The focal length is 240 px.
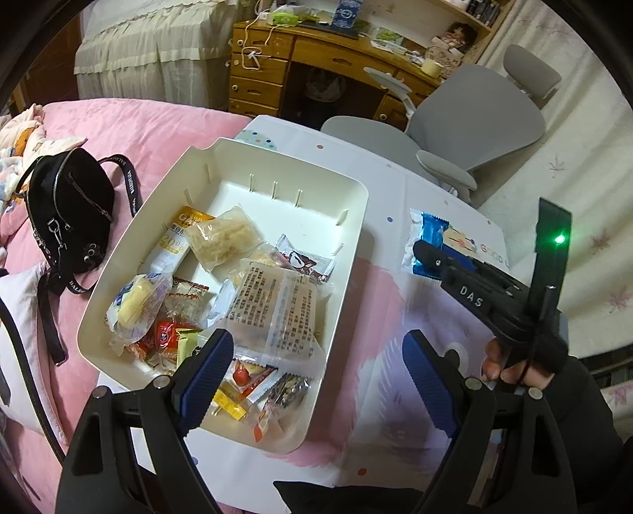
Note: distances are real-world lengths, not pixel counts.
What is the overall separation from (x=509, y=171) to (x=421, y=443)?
724mm

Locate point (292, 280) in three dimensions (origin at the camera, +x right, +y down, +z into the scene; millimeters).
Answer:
(-22, 11, 234)

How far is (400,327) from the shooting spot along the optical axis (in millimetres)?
325

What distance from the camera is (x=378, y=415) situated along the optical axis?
26.8cm

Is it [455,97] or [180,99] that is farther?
[180,99]

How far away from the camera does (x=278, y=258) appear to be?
0.289 metres

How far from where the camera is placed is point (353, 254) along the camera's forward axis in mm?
249

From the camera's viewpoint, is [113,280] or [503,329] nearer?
[503,329]

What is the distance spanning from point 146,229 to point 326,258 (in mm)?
239

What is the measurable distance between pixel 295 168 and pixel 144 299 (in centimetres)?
24.1

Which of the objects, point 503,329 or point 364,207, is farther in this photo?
point 364,207

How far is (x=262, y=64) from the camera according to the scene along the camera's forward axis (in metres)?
0.884

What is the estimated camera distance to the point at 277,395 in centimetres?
20.9

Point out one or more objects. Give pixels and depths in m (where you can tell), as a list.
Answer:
- grey office chair [471,131]: 0.588 m
- wooden desk [323,56]
- cream plastic bin [348,253]: 0.267 m
- black handbag [67,222]

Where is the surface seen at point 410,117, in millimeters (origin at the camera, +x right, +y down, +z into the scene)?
(409, -647, 843)

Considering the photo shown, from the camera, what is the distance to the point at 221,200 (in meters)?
0.341

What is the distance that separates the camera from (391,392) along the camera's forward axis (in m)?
0.284

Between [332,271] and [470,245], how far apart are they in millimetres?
332
